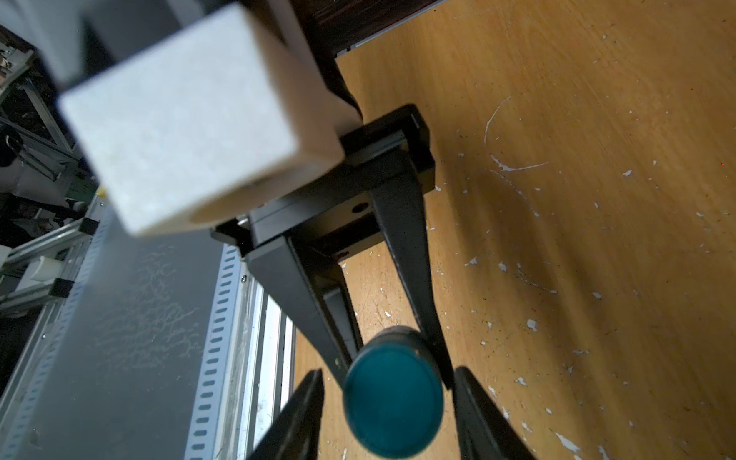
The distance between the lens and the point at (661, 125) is 23 centimeters.
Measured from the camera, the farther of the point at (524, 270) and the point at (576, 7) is the point at (576, 7).
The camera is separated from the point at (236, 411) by 31 centimeters.
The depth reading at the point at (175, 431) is 33 centimeters.
